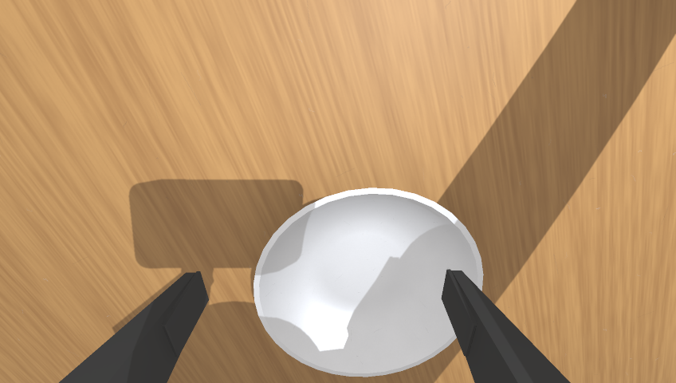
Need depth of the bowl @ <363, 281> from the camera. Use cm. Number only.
18.3
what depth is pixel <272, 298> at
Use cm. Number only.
16.5
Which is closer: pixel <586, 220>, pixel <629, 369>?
pixel <586, 220>
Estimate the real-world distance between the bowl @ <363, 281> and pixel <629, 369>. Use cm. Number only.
23.3
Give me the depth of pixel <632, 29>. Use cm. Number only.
14.1
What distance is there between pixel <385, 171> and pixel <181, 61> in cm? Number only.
11.8
